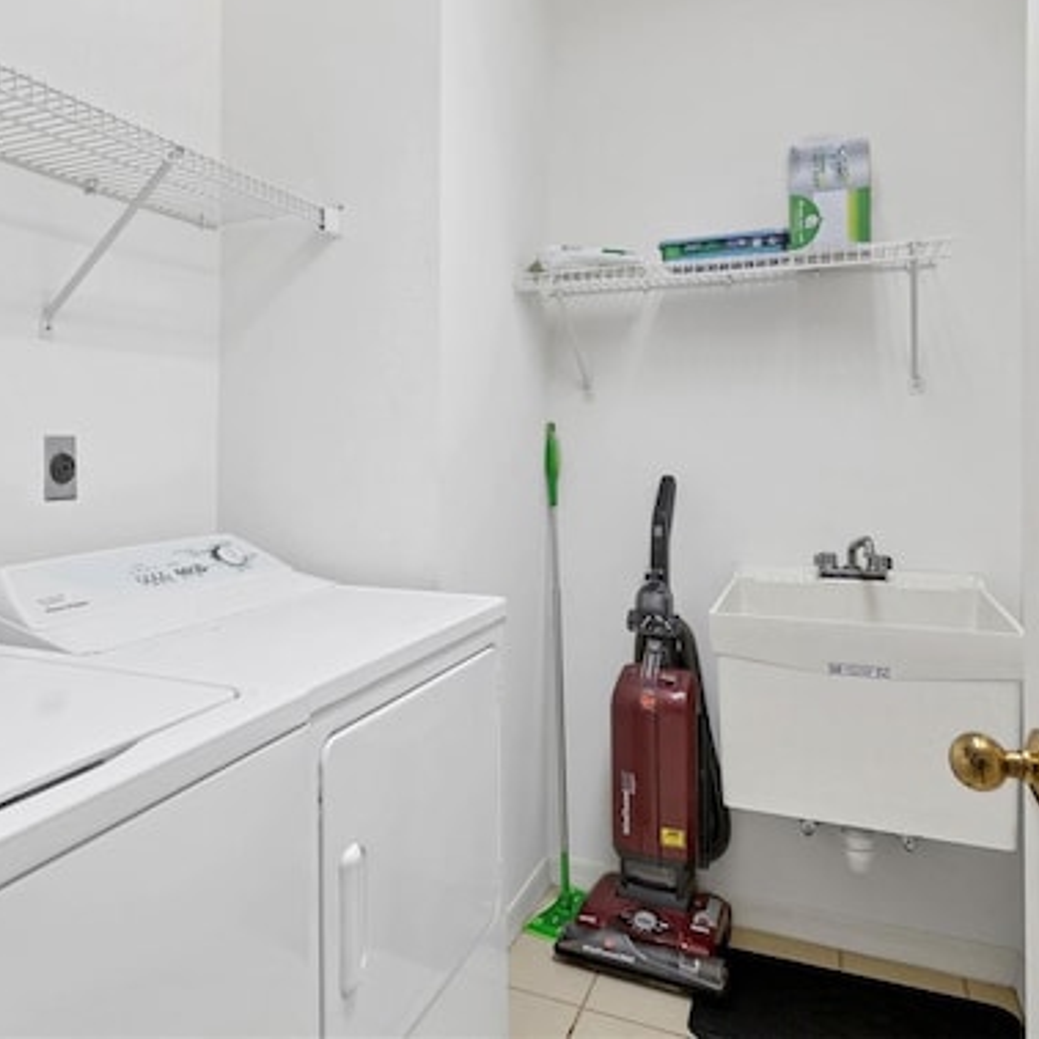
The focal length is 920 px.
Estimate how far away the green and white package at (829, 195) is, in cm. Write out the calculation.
Edges: (829, 140), (829, 250)
Physical span ≈ 27.7 cm
Span in pixels = 250 - 140 = 110 px
Distance = focal length × physical span / span in pixels = 920 × 27.7 / 110 = 231.7 cm
